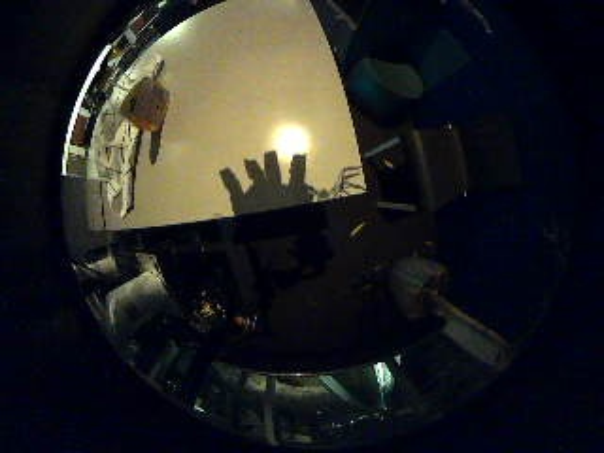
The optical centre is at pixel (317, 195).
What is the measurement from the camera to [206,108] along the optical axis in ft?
0.56

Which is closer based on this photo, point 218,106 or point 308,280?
point 218,106

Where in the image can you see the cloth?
[114, 163]

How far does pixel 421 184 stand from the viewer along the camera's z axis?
0.60 metres

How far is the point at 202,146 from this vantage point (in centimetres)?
17.1

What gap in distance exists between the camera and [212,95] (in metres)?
0.17

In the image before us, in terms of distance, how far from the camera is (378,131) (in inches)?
44.10

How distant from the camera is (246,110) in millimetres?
181

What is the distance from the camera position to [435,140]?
605 mm

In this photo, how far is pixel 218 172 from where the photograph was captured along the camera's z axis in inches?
6.88

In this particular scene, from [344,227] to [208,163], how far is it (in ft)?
3.05

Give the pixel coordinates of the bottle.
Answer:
[150, 104]

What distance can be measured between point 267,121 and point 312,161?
89mm

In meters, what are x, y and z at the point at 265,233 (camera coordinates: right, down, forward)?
(-0.359, 0.283, 0.868)

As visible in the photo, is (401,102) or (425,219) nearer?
(401,102)

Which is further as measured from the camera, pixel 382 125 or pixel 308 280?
pixel 382 125

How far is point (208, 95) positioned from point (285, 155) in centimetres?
18.7

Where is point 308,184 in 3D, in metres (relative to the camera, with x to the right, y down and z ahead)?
(-0.015, -0.008, 0.192)

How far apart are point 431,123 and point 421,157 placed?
73.5 centimetres
